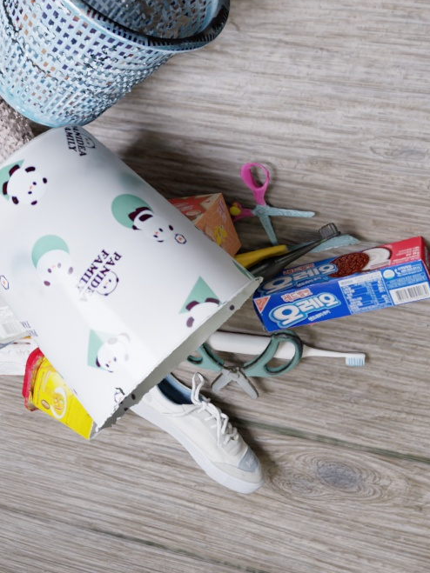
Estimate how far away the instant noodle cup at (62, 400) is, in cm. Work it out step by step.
Endpoints: (27, 359), (89, 438)
True size ≈ 14.3 cm
Size in the image = √((89 - 27)² + (438 - 359)²) = 100 px
Focal length ≈ 800 px
Depth = focal length × true size / size in the image = 800 × 14.3 / 100 = 114.4 cm
